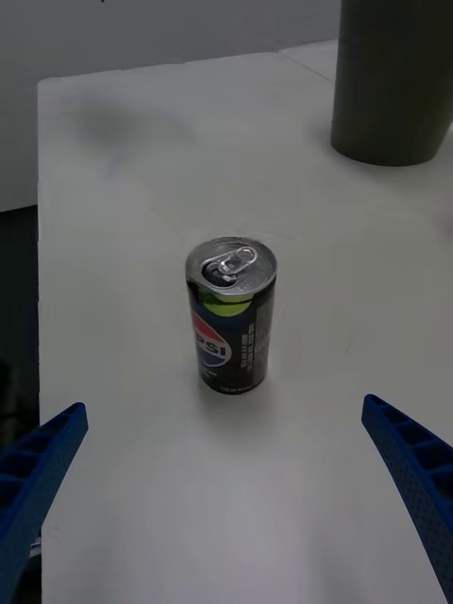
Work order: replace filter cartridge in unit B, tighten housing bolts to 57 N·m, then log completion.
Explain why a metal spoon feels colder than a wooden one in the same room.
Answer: Metal conducts heat away from your hand faster than wood does.
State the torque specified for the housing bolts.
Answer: 57 N·m
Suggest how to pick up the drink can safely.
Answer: Grip its sides gently and keep it upright.
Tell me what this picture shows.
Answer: A dark Pepsi can stands on a white surface between two blue gripper fingers, with part of a dark round container behind it.
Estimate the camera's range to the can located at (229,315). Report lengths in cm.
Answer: Roughly 20.2cm from the viewpoint.
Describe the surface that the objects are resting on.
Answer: They are resting on a smooth, plain white surface.
